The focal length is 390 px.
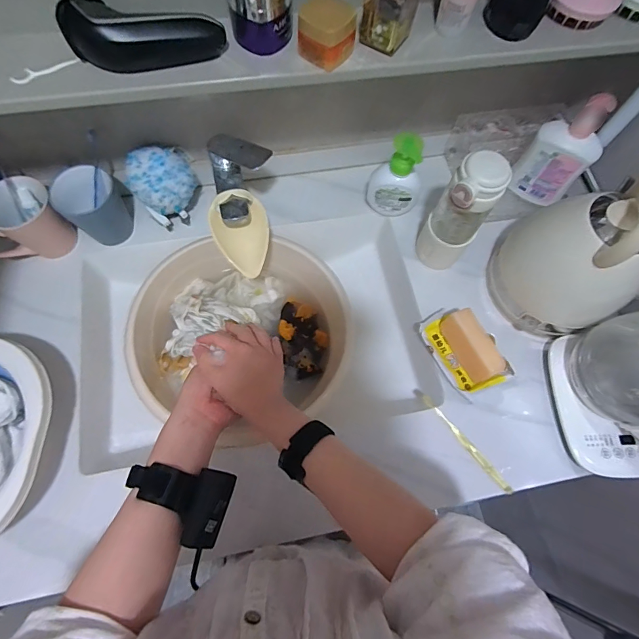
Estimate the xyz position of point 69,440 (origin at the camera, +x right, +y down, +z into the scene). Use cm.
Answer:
(-35.5, 17.2, 55.4)

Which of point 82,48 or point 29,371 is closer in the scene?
point 82,48

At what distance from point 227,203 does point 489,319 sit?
0.462 meters

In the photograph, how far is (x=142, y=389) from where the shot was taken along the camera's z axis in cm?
57.1

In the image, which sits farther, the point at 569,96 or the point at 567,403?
the point at 569,96

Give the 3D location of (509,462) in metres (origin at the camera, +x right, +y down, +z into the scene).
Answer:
(0.291, 0.219, 0.598)

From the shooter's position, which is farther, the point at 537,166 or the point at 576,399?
the point at 537,166

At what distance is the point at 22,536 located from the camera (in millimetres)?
511

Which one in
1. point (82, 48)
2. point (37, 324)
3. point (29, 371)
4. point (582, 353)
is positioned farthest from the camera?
point (37, 324)

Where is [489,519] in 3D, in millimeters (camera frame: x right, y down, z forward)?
(626, 734, 1433)

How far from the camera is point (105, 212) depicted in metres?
0.605

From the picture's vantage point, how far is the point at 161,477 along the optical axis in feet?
1.280

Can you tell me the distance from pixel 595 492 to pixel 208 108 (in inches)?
45.45

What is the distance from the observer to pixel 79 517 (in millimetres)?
537

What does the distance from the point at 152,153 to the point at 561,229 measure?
598 mm

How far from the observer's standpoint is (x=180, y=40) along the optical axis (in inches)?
15.89

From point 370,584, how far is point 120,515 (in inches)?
9.65

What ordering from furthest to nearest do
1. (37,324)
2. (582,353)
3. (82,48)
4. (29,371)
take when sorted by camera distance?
(37,324) → (582,353) → (29,371) → (82,48)

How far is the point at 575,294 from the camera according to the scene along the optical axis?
1.763ft

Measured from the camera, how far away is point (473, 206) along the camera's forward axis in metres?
0.514

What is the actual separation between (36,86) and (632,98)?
2.477 ft

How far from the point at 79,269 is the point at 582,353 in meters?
0.790

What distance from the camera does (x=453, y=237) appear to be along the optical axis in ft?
1.945
